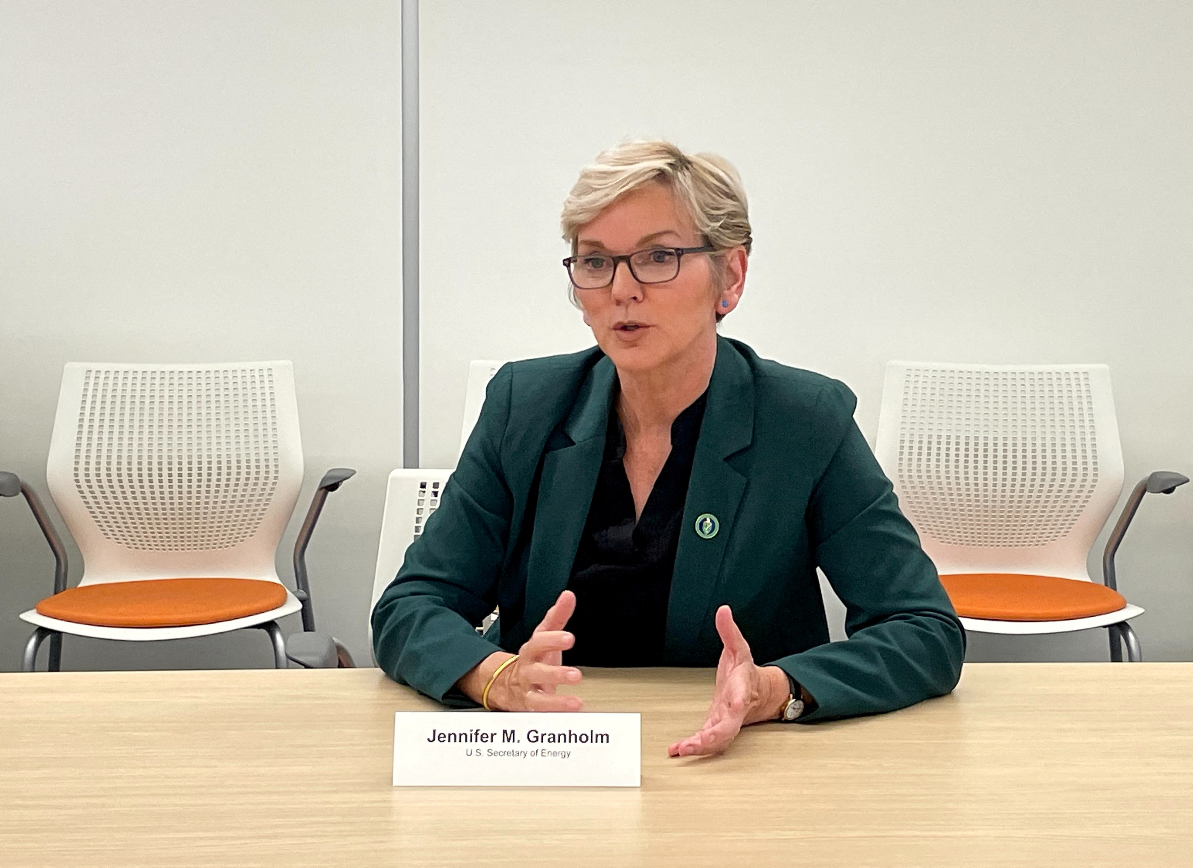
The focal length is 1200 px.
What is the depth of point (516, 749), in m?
1.198
